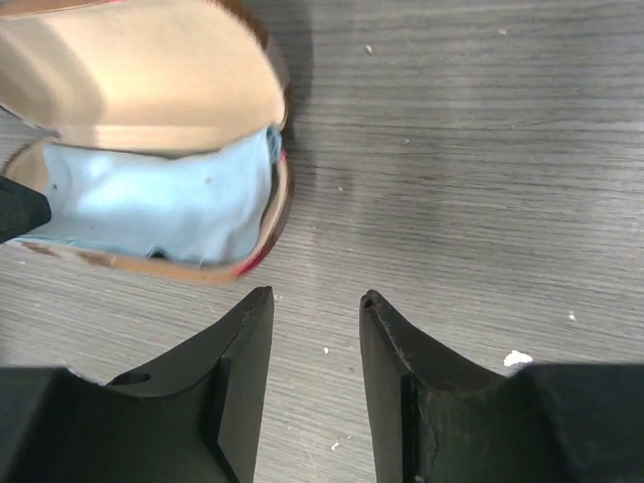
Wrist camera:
Query: the point at (x=442, y=374) vs the point at (x=370, y=68), which is further away
Result: the point at (x=370, y=68)
Query: quick check: the point at (x=123, y=73) or the point at (x=0, y=125) closer to cam?
Result: the point at (x=123, y=73)
Query: How far off is the point at (x=419, y=137) from whoever took this picture?
Result: 6.3 inches
Query: How far back from the lens is the point at (x=69, y=461)?
Result: 1.5 inches
